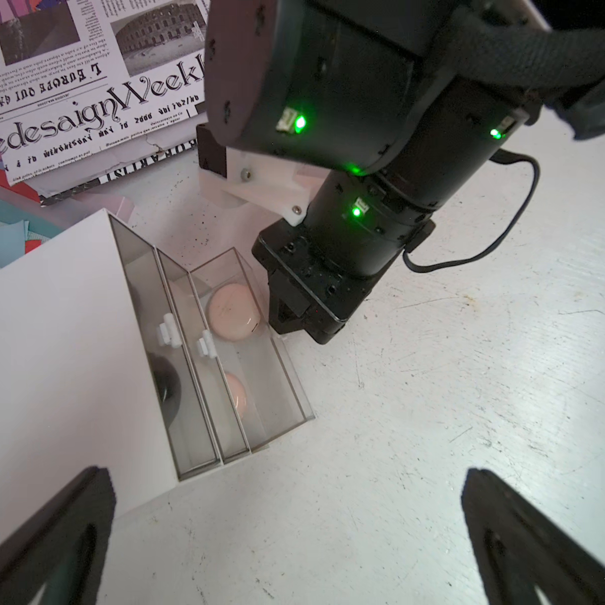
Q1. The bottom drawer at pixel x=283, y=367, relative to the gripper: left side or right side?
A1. left

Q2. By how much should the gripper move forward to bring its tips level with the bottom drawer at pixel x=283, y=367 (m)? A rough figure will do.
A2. 0.18

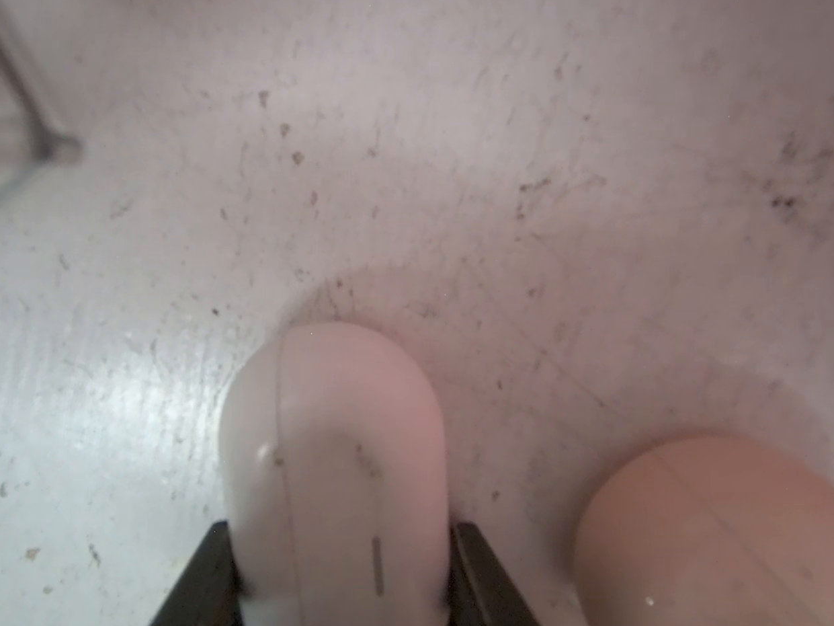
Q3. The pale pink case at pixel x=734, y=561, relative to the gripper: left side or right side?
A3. right

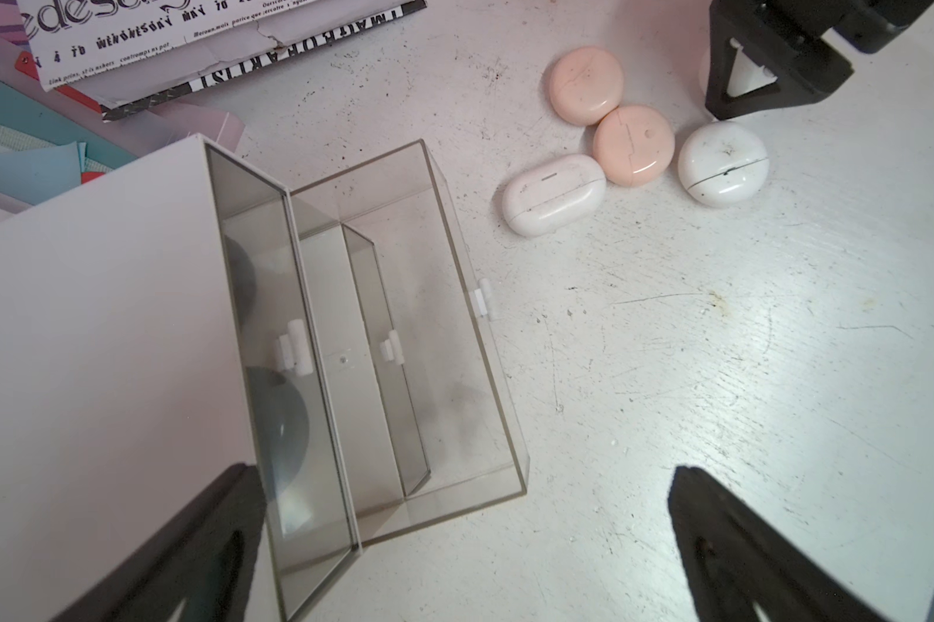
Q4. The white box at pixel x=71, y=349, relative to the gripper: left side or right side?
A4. left

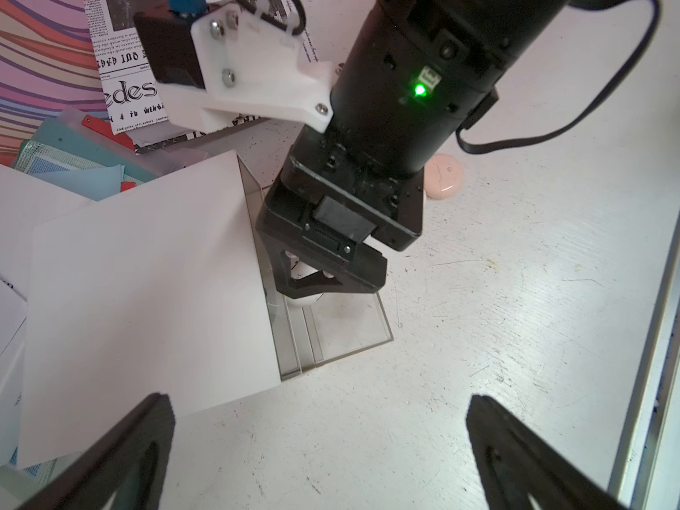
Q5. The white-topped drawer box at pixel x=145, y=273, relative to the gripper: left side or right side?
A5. left

